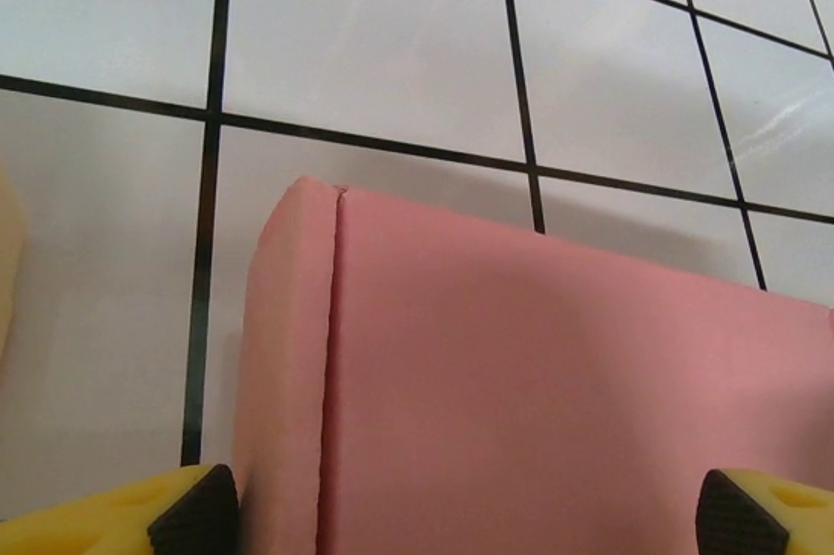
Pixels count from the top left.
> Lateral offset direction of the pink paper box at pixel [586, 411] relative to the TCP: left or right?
right
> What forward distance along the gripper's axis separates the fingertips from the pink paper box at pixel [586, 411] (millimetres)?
around 21mm
